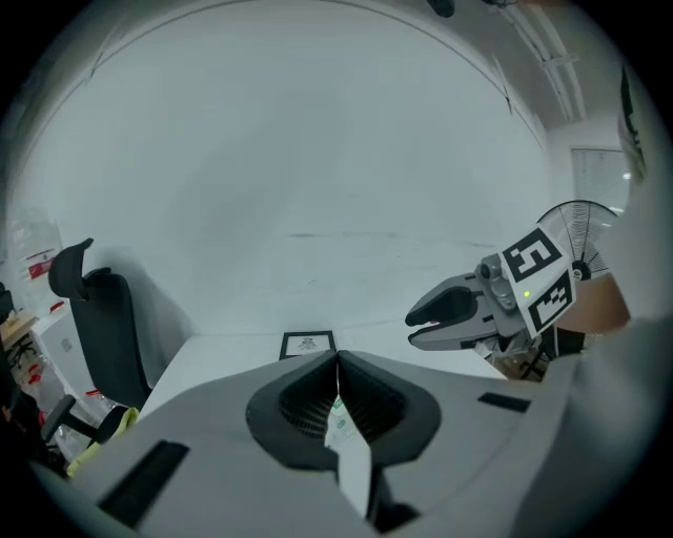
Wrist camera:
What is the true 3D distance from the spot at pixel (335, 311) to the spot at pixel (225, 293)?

34.3 cm.

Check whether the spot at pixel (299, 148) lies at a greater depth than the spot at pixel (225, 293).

Nope.

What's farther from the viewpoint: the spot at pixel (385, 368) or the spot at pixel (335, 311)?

The spot at pixel (335, 311).

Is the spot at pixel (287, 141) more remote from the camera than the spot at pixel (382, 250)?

Nope.

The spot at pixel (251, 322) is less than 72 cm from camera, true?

Yep.

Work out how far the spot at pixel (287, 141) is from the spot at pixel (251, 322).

52.7 cm.

